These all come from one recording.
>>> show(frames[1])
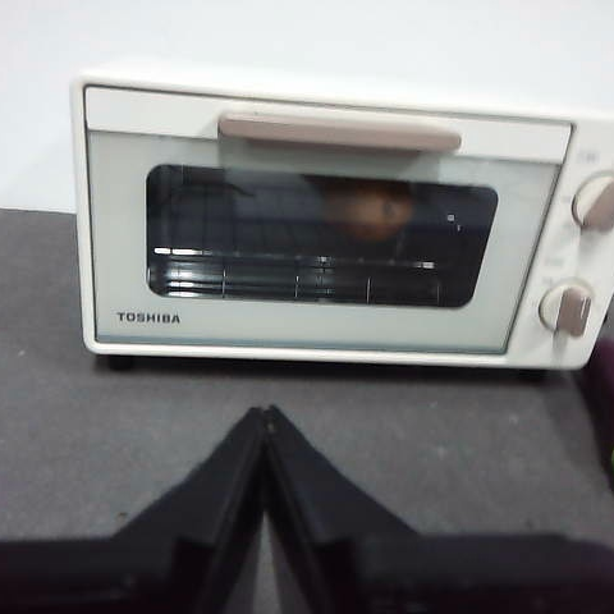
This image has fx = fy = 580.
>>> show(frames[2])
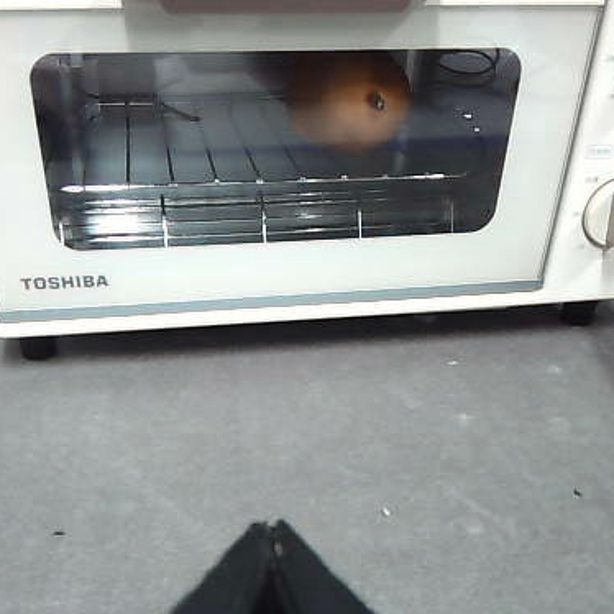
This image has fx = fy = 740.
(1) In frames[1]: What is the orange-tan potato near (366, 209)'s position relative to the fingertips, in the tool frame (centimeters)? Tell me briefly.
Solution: Go 6.4 centimeters to the right, 0.1 centimeters up and 26.0 centimeters forward.
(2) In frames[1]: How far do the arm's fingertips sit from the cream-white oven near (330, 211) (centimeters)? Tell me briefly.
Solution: I estimate 26.2 centimeters.
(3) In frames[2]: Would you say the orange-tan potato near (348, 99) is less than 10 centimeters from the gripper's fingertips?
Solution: No
